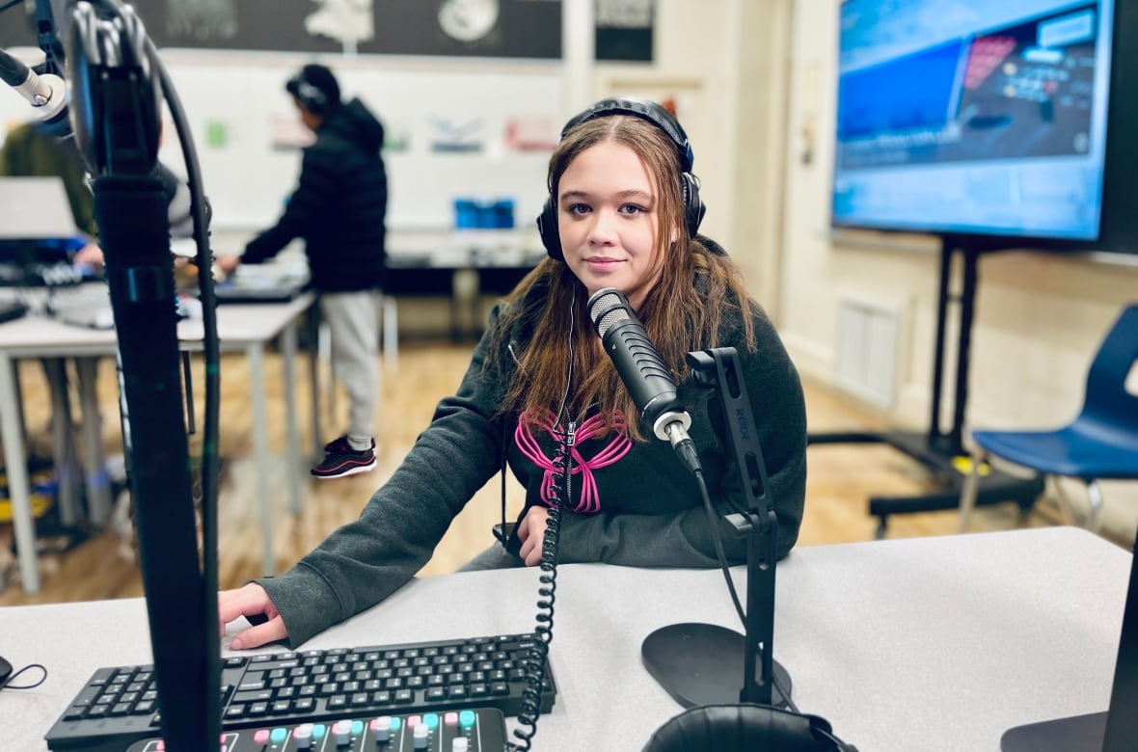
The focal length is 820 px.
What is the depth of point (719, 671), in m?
0.722
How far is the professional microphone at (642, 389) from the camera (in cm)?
57.2
